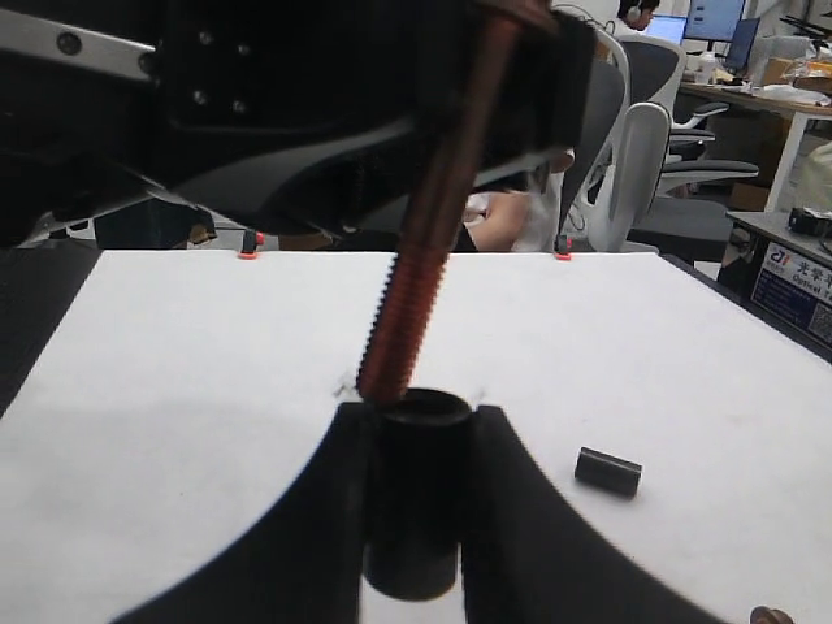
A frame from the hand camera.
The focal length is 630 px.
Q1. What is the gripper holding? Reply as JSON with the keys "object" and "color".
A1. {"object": "cylinder", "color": "black"}

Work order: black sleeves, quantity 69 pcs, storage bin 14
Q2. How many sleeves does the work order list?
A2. 69 pcs

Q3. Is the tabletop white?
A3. Yes, the tabletop is white.

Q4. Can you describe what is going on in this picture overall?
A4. A gripper is holding a black cylinder above or on a white tabletop, with a reddish-brown ribbed rod slanting down near its top. Another small dark cylinder lies on its side on the table to the right. Behind the table are office chairs, people and a desk with monitors.

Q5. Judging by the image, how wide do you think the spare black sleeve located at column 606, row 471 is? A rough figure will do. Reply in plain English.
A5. It's about 2 centimetres across.

